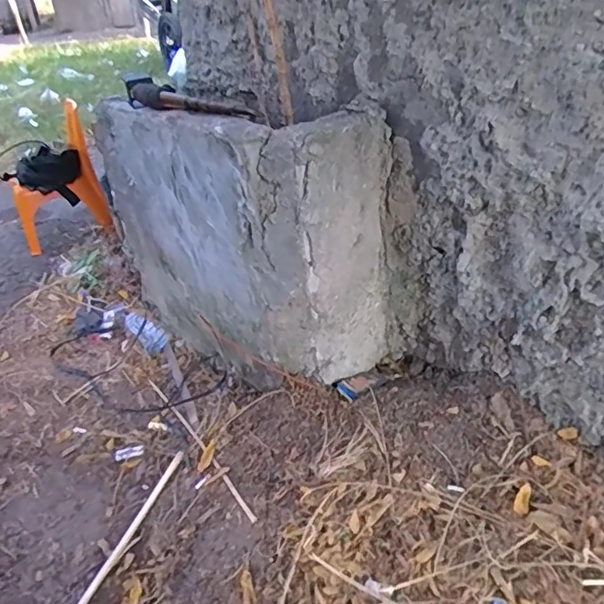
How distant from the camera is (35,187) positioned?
1769mm

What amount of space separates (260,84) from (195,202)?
29.5cm

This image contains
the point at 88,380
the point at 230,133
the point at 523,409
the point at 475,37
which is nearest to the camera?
the point at 475,37

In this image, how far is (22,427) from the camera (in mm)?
1276

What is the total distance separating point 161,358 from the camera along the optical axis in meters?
1.39

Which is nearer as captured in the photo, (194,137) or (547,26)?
(547,26)

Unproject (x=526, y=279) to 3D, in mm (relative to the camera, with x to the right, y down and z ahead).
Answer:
(377, -39, 916)

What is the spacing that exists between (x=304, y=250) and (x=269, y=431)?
0.39 m

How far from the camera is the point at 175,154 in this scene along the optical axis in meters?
1.05

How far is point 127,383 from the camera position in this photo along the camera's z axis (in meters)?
1.34

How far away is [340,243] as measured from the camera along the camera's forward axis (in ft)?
3.32

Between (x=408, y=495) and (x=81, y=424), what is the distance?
75.3 cm

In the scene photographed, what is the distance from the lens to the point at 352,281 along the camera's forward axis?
42.27 inches

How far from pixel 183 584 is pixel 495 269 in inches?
29.92

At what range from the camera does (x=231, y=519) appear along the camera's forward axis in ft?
3.27

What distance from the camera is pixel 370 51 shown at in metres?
0.95

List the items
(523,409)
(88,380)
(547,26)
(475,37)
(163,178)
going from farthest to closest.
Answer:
(88,380)
(163,178)
(523,409)
(475,37)
(547,26)

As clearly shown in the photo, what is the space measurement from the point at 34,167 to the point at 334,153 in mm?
1247

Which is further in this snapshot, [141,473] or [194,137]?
[141,473]

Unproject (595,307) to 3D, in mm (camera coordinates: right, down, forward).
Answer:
(460, 8, 857)

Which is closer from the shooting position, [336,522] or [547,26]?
[547,26]

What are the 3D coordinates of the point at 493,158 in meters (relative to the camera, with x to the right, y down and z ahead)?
(0.302, -0.226, 0.848)

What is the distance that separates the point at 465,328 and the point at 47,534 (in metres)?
0.88
